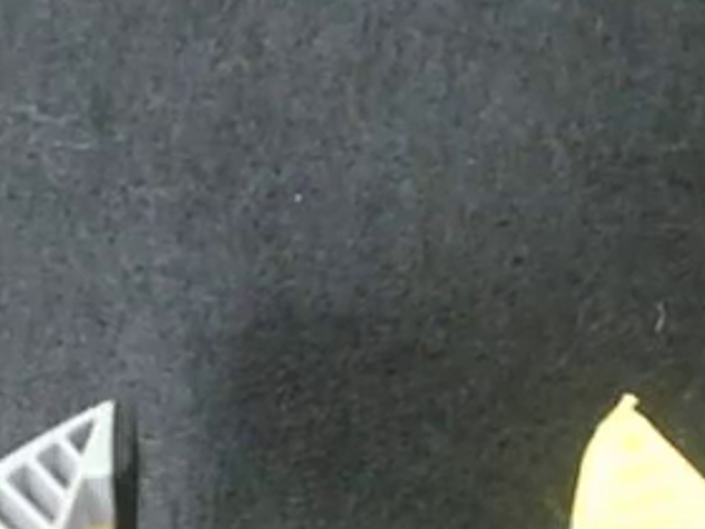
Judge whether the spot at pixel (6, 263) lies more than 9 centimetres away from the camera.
yes

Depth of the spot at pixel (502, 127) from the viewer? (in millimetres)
145 millimetres

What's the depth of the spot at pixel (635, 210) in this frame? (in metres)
0.147 metres

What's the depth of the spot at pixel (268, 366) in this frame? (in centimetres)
14.5 centimetres

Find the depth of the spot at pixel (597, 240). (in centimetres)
14.7 centimetres

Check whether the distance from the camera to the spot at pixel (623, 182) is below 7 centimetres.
no

